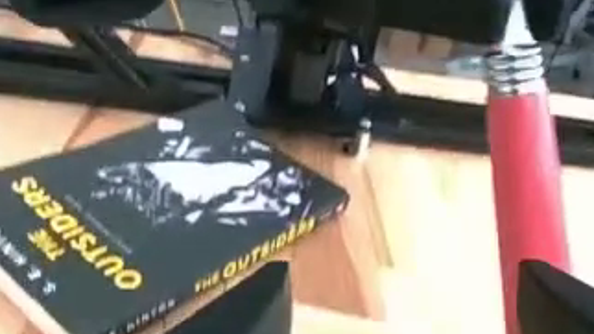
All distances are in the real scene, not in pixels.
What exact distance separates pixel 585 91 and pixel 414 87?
119.10 inches

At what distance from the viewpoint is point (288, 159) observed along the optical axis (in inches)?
17.54

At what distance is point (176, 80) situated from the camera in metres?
0.52

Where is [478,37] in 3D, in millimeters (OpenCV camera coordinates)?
(42, -30, 135)

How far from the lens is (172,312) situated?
1.056 ft

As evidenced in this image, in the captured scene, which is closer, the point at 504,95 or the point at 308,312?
the point at 504,95

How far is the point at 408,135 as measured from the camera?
53.1 centimetres

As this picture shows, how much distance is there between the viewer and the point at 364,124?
19.95 inches

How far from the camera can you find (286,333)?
0.10 m

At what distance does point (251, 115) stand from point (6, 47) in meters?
0.22

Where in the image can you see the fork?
[528,255]

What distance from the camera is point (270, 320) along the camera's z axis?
0.272 feet

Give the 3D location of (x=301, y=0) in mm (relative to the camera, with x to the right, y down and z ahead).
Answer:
(2, -45, 162)

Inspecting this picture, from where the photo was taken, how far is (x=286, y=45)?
1.642 ft

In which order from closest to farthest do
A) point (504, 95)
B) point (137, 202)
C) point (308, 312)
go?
point (504, 95) → point (308, 312) → point (137, 202)

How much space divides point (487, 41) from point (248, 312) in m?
0.09

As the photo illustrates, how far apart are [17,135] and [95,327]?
0.22 meters

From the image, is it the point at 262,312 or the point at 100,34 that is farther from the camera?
the point at 100,34
